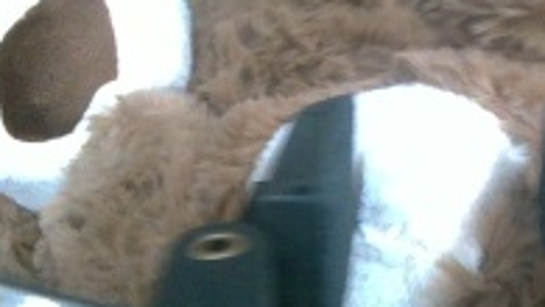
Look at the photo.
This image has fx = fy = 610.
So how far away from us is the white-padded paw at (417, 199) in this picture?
10.8 cm.
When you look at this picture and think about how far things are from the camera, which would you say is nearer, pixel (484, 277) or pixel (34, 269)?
Pixel (484, 277).
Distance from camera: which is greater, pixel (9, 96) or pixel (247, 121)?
Pixel (9, 96).
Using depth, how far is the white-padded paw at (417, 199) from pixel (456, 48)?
3.8 cm.
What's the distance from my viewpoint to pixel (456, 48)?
12.6 cm.
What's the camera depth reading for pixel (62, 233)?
12.6 cm.
